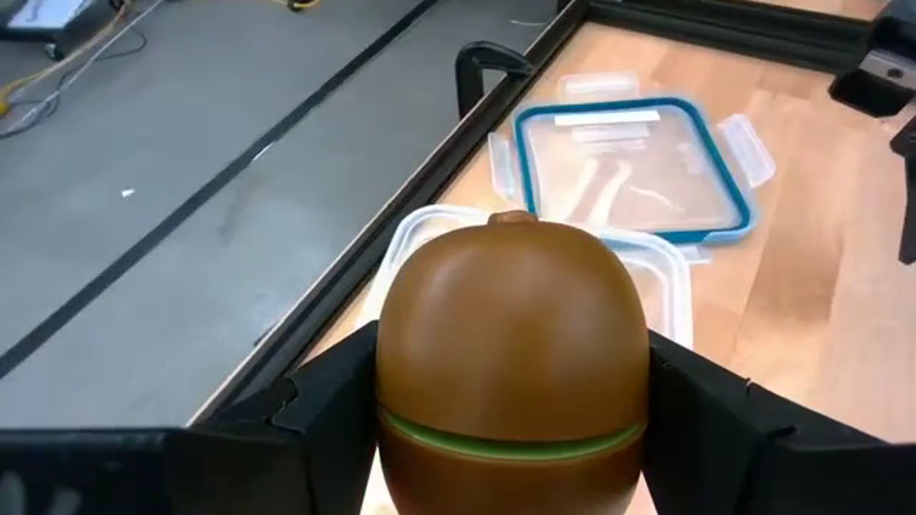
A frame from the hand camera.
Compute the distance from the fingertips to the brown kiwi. 4 cm
